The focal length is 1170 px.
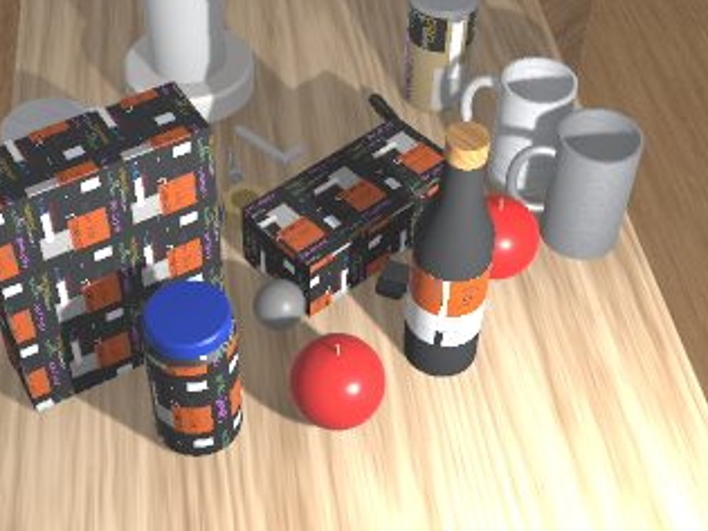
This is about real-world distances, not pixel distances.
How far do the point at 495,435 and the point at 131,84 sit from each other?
0.50 metres

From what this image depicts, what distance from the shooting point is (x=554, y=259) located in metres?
1.03

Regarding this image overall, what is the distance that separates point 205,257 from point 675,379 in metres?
0.39

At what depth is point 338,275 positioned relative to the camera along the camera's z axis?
97.3cm

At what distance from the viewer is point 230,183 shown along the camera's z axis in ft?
3.56

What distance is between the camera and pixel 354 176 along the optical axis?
1.00 m

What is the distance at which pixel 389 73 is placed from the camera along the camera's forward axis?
1201mm

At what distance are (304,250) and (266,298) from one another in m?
0.05

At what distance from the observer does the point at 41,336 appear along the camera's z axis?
0.85 metres

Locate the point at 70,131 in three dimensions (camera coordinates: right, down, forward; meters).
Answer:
(-0.196, -0.093, 0.800)

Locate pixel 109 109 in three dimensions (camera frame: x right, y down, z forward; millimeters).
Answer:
(-173, -110, 817)

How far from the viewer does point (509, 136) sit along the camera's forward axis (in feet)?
3.42

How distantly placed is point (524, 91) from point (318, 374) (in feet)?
1.20

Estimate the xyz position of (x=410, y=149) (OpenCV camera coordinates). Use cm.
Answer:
(4.9, -10.2, 103.0)

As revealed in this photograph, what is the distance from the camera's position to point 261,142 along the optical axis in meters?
1.11

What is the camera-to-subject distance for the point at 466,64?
44.29 inches
